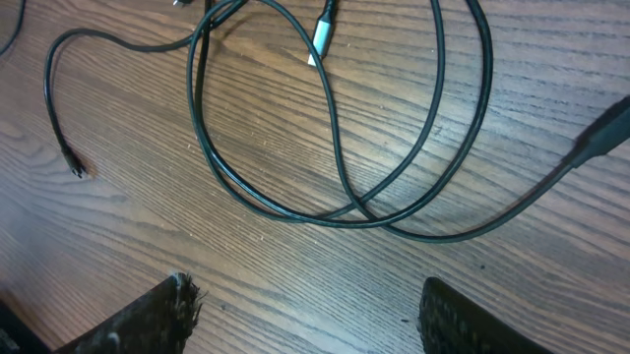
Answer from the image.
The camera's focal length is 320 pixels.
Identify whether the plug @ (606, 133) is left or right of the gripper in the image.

Right

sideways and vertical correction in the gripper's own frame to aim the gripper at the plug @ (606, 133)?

142 millimeters right, then 26 millimeters up

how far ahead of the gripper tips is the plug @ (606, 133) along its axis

77 millimeters

